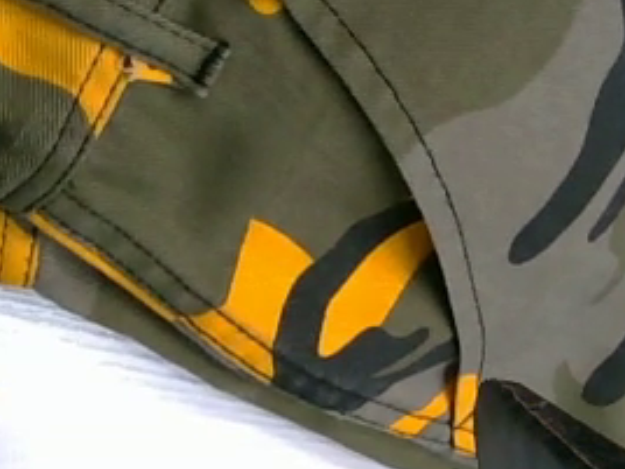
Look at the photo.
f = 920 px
**the camera and the waistband at <64, 33> more than 12 centimetres apart? Answer yes or no.**
yes

**From where this photo was taken, how far away is the spot at <558, 99>?**
22.0 centimetres

**When you look at this photo, can you tell me which of the two, the spot at <334, 292> or the spot at <12, 276>, is positioned farther away from the camera that took it?**
the spot at <334, 292>

**Say whether the spot at <376, 197> sits closer to the lens than the spot at <64, 103> does. Answer yes or no.**
no

